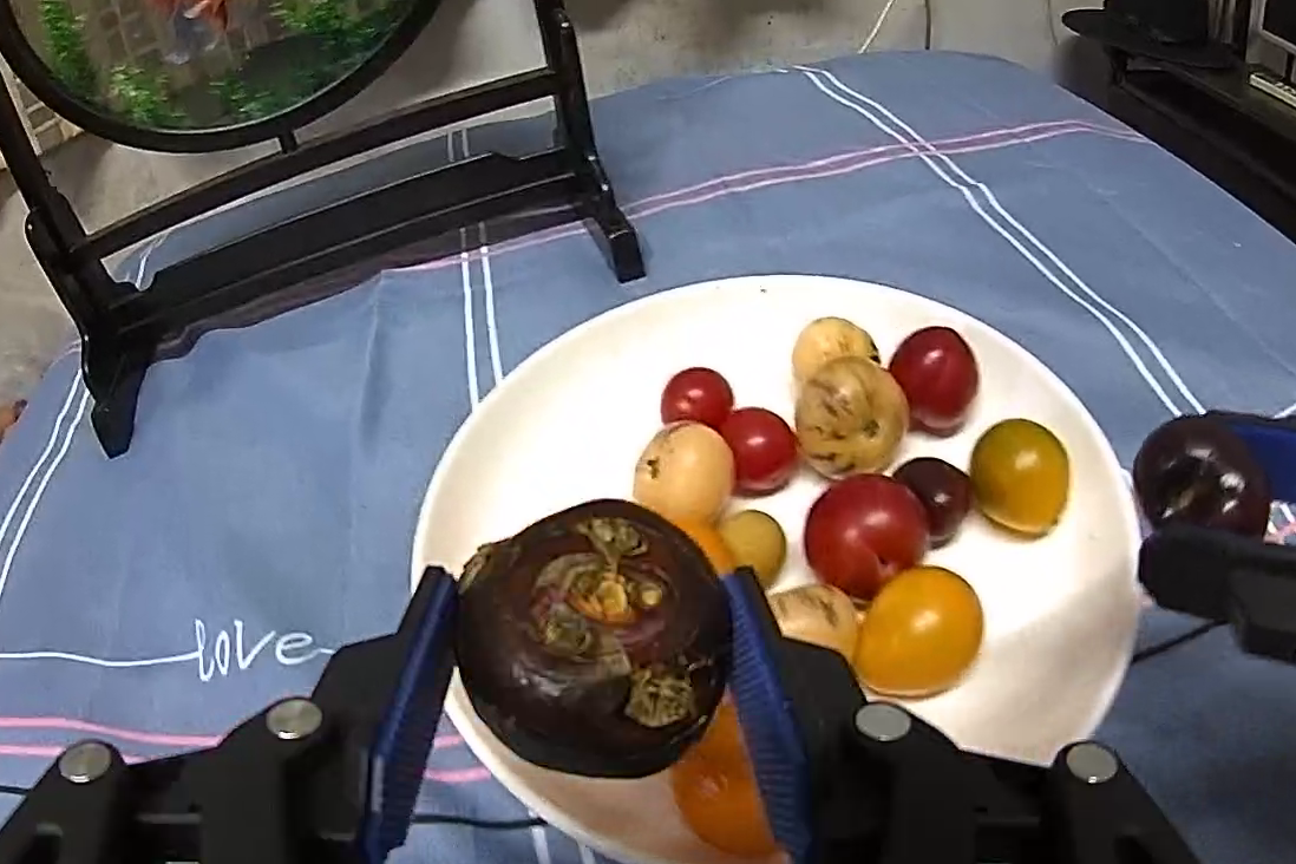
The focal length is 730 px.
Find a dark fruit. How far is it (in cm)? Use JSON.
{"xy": [595, 620], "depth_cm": 10.2}
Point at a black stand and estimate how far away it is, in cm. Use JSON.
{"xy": [123, 322], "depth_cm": 42.1}
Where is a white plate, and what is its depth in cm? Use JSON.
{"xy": [562, 433], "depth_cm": 30.0}
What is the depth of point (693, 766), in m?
0.17
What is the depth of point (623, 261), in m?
0.41
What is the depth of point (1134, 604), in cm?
17.1
